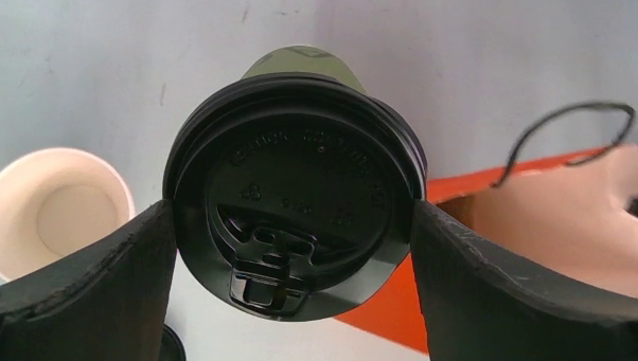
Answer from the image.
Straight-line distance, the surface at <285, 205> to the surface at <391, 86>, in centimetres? 49.3 centimetres.
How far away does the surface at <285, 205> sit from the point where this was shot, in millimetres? 144 millimetres.
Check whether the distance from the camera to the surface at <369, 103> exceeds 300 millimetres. No.
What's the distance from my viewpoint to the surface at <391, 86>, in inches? 23.9 inches.
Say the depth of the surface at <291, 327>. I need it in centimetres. 52.7 centimetres.
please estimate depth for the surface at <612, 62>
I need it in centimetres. 78.3 centimetres.
